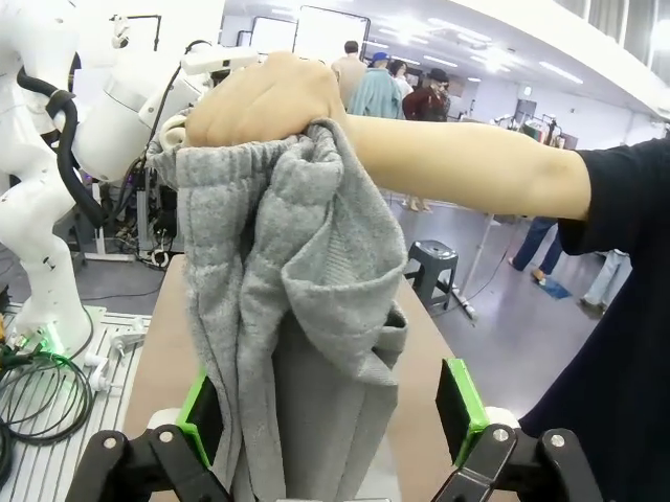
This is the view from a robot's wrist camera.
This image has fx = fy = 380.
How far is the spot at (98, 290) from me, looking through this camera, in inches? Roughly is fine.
I'd estimate 80 in.
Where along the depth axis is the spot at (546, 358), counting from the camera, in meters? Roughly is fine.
Maybe 2.18 m.
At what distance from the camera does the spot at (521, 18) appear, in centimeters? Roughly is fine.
It's 339 cm away.
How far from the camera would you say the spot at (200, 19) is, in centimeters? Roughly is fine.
315 cm.
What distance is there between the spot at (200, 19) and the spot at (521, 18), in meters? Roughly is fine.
About 3.59 m, straight-line.
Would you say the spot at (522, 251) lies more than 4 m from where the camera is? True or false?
False.
